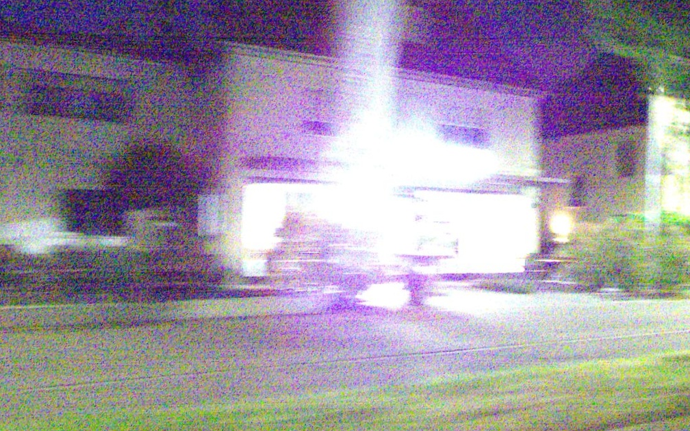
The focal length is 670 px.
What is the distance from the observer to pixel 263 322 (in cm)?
966

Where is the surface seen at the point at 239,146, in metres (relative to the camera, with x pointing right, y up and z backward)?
(-2.61, 1.65, -17.01)

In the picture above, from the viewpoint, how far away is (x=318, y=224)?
11.8 m

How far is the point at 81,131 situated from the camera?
18802 mm

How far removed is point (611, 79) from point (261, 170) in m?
19.2

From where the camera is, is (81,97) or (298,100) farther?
(81,97)

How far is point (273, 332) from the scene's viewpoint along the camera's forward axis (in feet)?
29.2

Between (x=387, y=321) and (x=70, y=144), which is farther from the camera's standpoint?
(x=70, y=144)

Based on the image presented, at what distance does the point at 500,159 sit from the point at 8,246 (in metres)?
13.8

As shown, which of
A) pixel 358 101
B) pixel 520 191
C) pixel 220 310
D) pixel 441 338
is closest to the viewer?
pixel 441 338

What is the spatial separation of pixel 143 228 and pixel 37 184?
9.43 ft

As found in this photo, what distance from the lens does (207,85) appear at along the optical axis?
18954 millimetres

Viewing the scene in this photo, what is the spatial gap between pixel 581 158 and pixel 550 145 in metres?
1.94

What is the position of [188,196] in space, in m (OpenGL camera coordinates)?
(-3.96, 0.47, -17.44)

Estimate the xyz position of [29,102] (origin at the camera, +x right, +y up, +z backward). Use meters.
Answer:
(-8.41, 2.89, -18.63)

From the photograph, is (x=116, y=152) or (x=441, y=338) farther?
(x=116, y=152)

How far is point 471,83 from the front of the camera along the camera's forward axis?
2014 cm

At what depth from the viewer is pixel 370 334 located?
8.90 m

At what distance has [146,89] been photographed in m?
19.6

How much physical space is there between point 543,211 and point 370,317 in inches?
853

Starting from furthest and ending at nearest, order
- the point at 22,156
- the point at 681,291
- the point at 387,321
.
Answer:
the point at 22,156
the point at 681,291
the point at 387,321

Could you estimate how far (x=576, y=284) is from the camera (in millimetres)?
16445

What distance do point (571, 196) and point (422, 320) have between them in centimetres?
2098
